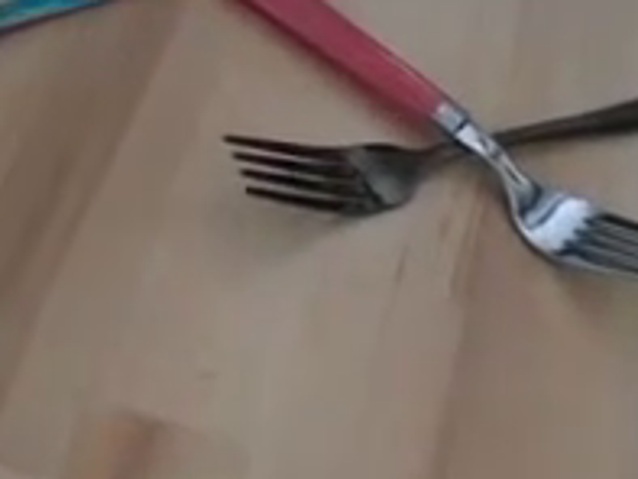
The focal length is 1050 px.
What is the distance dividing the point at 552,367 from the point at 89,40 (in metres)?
0.176

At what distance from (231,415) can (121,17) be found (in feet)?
0.467

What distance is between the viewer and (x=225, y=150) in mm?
327

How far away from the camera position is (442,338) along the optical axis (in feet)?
1.013

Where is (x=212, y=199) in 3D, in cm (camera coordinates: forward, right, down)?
(31.6, -3.2, -1.1)

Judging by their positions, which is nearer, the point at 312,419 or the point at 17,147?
the point at 312,419

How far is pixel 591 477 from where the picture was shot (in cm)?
29.4

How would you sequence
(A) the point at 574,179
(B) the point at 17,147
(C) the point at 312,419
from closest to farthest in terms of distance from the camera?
(C) the point at 312,419 → (B) the point at 17,147 → (A) the point at 574,179

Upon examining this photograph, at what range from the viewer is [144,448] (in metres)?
0.268

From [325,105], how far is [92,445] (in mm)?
139

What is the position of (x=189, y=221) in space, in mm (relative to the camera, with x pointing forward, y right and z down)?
(309, -38, -5)

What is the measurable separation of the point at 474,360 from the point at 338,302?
0.141 feet

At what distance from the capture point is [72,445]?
0.263 m

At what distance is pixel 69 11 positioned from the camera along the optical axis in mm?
342

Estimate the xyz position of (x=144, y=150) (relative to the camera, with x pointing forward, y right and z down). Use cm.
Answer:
(32.0, -5.3, -2.6)

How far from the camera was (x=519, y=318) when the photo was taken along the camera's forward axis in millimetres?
319

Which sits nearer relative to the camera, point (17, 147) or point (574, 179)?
point (17, 147)

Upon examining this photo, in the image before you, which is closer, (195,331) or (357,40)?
(195,331)

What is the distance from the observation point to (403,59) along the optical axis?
0.366 m

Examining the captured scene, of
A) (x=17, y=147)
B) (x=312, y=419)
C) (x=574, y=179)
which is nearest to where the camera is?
(x=312, y=419)

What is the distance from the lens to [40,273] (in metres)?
0.289
